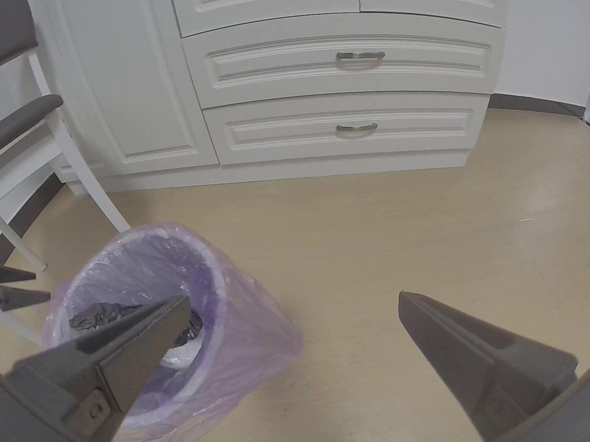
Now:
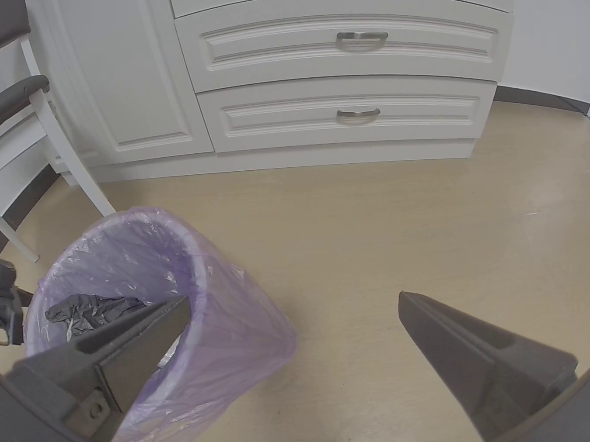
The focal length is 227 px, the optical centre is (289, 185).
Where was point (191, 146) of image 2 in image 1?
[197, 159]
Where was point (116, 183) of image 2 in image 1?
[123, 193]
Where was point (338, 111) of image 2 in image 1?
[337, 125]
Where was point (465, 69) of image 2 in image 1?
[459, 83]
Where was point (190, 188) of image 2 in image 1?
[196, 199]
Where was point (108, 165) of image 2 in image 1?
[115, 176]
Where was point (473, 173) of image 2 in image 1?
[468, 181]
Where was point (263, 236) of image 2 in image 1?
[268, 245]
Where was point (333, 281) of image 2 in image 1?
[334, 287]
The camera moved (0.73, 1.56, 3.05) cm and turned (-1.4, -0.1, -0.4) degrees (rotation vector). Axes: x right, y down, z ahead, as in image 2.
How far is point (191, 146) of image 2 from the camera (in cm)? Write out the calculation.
Match in image 1: (197, 159)
Lens distortion: small
Without the rotation = (197, 159) rotated by (1.4, 0.1, 0.4) degrees = (197, 153)
Parallax in y = 153 - 146 = 7 px, too small to triangulate
Depth by eye ≈ 62.5 cm
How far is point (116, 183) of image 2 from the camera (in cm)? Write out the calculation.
Match in image 1: (123, 193)
Lens distortion: too large to triangulate
Depth by eye ≈ 73.7 cm
